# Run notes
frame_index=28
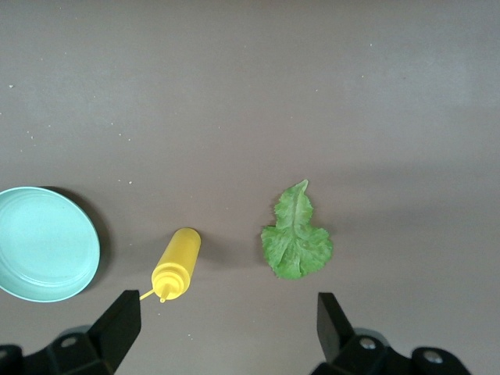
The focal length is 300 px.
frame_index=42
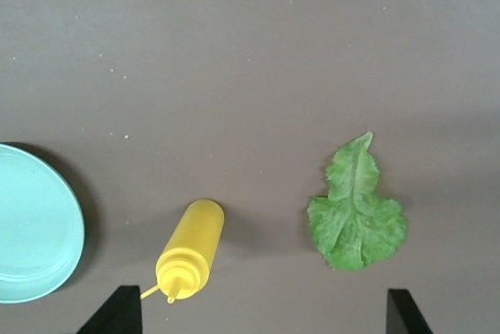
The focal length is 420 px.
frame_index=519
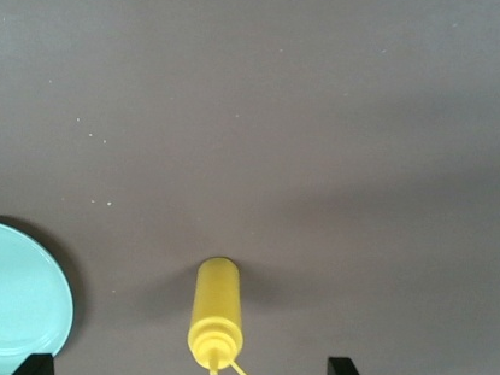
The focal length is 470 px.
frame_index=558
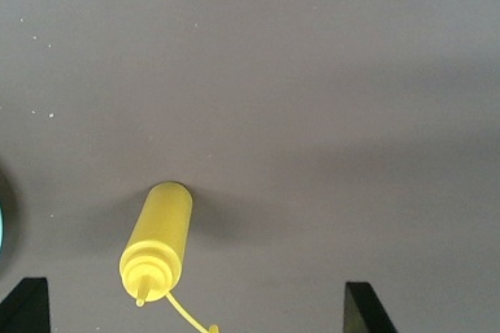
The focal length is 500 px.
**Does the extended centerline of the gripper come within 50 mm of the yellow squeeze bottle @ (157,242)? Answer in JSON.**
{"estimate": false}

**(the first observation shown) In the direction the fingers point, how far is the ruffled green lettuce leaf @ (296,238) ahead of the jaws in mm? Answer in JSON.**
{"estimate_mm": 329}

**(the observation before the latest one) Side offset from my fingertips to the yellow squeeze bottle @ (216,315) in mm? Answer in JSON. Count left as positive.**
{"left_mm": -5}

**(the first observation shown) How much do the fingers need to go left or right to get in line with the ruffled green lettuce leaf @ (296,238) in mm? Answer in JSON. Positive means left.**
{"left_mm": -87}

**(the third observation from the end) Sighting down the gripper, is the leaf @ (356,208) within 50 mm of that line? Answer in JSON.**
{"estimate": false}

